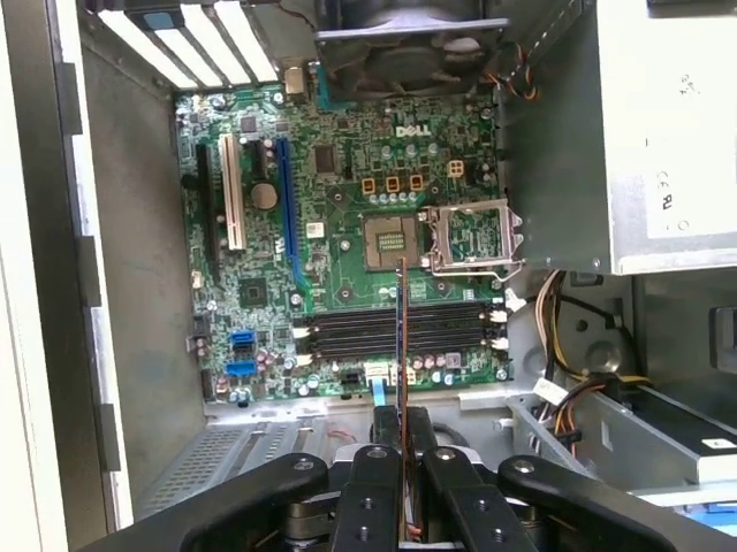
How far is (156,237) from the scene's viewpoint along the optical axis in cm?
30.8

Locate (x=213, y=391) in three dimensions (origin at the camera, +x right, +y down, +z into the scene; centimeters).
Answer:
(-12.3, 8.8, 35.9)

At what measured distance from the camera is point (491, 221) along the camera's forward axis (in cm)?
34.9

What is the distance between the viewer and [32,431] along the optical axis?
36.9cm

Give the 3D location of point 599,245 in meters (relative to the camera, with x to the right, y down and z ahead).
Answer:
(0.113, -0.017, 0.221)

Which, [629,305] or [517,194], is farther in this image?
[629,305]

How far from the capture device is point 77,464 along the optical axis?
0.202 metres

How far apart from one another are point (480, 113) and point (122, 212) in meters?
0.259

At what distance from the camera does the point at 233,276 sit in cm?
35.3

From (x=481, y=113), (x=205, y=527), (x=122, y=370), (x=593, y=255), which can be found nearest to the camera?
(x=205, y=527)

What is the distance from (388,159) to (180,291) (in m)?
0.186

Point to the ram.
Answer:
(402, 335)

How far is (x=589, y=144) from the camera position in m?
0.223

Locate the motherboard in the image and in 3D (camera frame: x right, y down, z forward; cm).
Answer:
(347, 231), at (-1.7, -3.8, 35.1)

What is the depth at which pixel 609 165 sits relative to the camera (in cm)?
21.0

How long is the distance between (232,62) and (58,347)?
0.688 ft

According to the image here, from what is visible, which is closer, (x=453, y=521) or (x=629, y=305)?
(x=453, y=521)

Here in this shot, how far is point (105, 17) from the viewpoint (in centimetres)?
24.2

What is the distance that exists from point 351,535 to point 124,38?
0.297 metres
